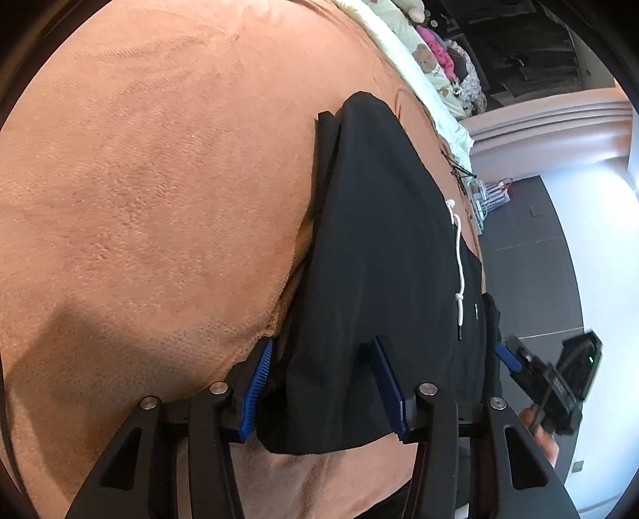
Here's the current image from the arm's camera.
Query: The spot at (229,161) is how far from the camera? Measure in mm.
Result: 111 mm
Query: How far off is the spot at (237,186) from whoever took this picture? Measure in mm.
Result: 113 mm
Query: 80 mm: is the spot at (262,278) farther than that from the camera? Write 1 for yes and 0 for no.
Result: 1
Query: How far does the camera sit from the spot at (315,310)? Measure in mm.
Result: 117 mm
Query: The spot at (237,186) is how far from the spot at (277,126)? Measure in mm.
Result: 64 mm
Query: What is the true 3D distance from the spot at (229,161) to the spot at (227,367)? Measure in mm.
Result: 99 mm
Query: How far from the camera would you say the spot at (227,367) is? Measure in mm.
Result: 93 mm
